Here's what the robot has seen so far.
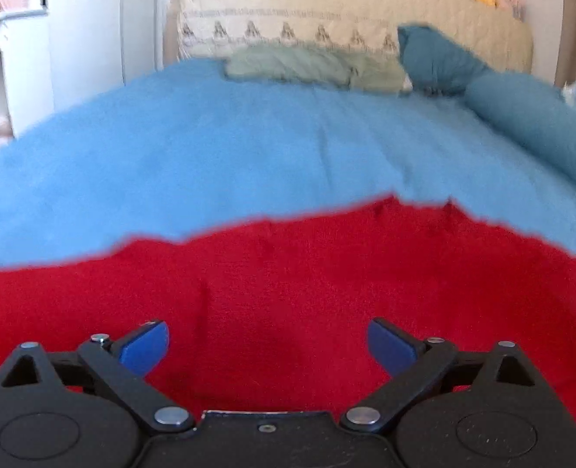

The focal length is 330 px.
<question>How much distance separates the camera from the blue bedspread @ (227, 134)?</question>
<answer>The camera's distance to the blue bedspread @ (227, 134) comes out to 18.8 inches.</answer>
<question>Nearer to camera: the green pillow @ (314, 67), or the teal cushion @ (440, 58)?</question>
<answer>Of the teal cushion @ (440, 58) and the green pillow @ (314, 67), the one nearer the lens is the green pillow.</answer>
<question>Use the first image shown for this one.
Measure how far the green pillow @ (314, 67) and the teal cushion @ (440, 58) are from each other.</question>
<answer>The green pillow @ (314, 67) and the teal cushion @ (440, 58) sit about 25.1 inches from each other.</answer>
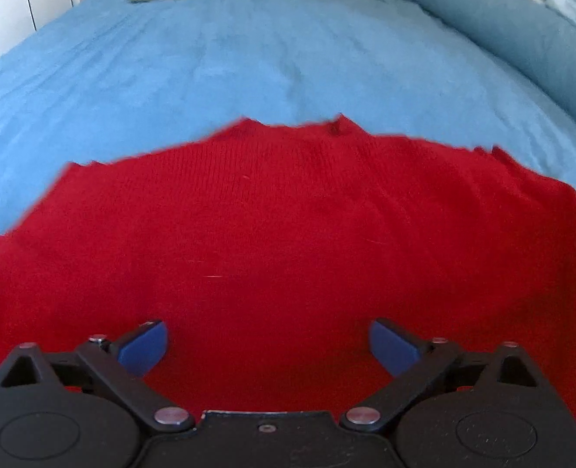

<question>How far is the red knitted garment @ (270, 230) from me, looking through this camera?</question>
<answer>The z-distance from the camera to the red knitted garment @ (270, 230) is 7.3 inches.</answer>
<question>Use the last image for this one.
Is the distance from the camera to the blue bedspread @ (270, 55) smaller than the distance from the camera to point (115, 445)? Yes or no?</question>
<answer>no</answer>
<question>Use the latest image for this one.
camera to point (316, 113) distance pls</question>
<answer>Point (316, 113) is at a depth of 11.0 inches.</answer>
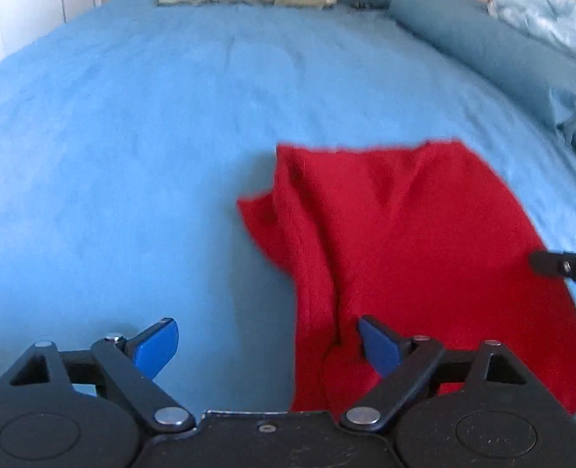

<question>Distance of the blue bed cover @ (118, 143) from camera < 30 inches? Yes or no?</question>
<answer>yes</answer>
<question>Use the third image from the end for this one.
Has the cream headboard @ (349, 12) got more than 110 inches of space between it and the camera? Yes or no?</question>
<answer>no</answer>
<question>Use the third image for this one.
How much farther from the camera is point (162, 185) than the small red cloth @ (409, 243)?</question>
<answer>The offset in depth of point (162, 185) relative to the small red cloth @ (409, 243) is 1.6 inches.</answer>
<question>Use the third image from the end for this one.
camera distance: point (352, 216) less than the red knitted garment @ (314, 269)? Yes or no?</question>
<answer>no</answer>
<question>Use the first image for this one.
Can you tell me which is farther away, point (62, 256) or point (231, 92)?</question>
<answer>As for point (62, 256) and point (231, 92), the farther away is point (231, 92).</answer>
